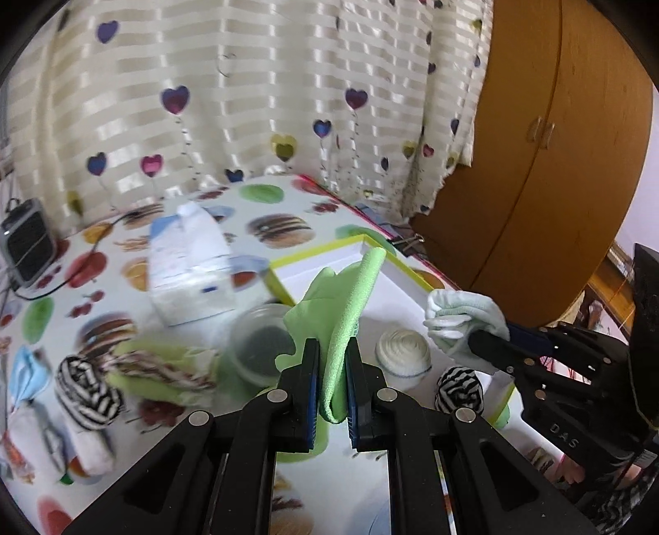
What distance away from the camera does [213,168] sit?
501mm

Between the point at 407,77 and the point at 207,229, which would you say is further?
the point at 407,77

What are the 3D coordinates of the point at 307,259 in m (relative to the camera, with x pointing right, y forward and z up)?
(-0.027, 0.316, 0.010)

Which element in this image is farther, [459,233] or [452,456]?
[459,233]

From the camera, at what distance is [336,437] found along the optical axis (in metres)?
0.178

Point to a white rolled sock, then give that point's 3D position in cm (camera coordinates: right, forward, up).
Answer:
(404, 352), at (5.1, 16.1, -5.7)

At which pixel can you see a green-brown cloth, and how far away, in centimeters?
[160, 371], 15.6 centimeters

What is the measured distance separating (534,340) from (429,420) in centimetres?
12.5

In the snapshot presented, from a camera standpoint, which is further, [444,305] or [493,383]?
[493,383]

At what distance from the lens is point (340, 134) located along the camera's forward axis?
0.637m

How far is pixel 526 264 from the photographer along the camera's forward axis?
742 millimetres

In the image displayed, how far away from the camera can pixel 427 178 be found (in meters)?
0.866

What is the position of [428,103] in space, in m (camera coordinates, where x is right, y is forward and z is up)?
(0.337, 0.693, 0.566)

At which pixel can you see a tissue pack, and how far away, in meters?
(189, 263), 0.212 meters

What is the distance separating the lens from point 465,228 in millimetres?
916

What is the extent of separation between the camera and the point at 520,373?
10.3cm

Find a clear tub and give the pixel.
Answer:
(258, 342)

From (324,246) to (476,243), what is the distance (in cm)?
82.8

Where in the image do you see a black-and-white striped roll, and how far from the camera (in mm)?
[459, 390], 187 mm

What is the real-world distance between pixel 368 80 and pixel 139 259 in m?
0.681

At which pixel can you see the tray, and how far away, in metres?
[329, 249], 0.331 metres

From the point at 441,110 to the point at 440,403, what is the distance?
34.22 inches

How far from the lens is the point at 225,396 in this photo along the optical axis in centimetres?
19.0
